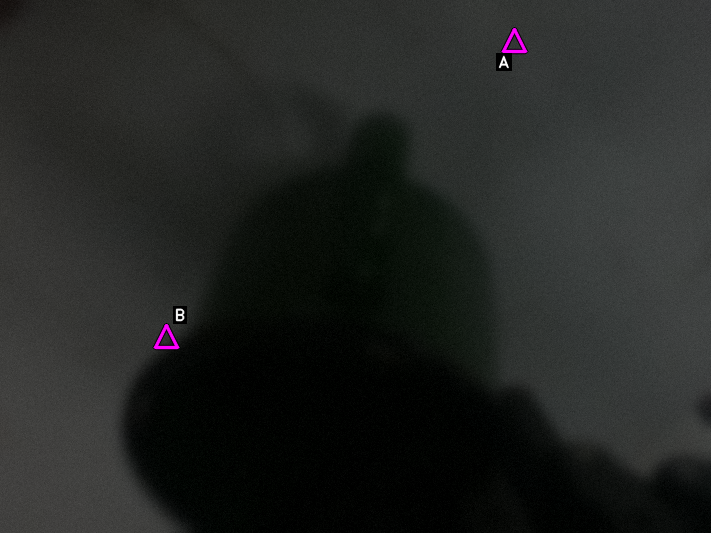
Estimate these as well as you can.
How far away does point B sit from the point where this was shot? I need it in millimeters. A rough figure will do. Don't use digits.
two hundred seventy millimetres
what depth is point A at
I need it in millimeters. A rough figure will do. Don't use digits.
two hundred thirteen millimetres
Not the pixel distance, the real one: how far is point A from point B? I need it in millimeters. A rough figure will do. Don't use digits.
one hundred forty-five millimetres
